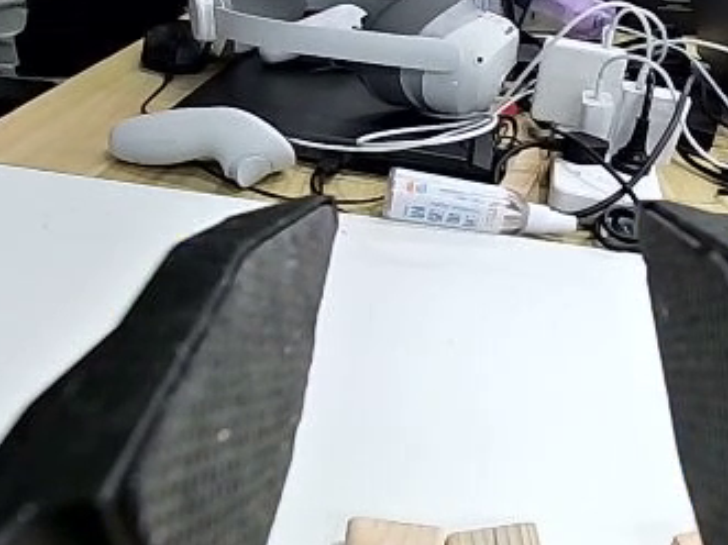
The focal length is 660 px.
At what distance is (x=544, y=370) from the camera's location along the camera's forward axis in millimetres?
354

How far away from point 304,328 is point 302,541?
20.5 centimetres

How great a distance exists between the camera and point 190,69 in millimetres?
662

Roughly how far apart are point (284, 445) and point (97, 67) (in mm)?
679

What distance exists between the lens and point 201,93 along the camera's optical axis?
590 mm

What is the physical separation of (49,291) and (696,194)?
0.498 m

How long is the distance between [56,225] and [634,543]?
0.364m

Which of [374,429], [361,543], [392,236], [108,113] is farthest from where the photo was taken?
[108,113]

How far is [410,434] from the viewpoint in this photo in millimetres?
318

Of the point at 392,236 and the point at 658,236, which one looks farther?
the point at 392,236

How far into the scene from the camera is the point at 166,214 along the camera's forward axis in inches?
18.02

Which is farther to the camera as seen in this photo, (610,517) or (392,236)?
(392,236)

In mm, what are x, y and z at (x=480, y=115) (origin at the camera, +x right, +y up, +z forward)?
(94, 130, 531)

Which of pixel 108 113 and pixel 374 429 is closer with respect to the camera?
pixel 374 429

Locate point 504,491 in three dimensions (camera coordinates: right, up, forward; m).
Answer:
(0.061, -0.094, 0.294)

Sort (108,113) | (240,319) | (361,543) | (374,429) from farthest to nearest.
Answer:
(108,113) > (374,429) > (361,543) > (240,319)

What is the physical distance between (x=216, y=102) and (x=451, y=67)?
0.660 feet

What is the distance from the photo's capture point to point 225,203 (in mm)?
473

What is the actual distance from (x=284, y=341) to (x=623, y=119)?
1.680ft

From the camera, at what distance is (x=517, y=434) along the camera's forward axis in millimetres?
320

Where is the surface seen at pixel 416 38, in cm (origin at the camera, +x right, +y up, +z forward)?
(4.0, 18.5, 51.1)

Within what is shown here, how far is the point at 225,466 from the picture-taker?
71 mm

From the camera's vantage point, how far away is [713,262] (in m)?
0.067
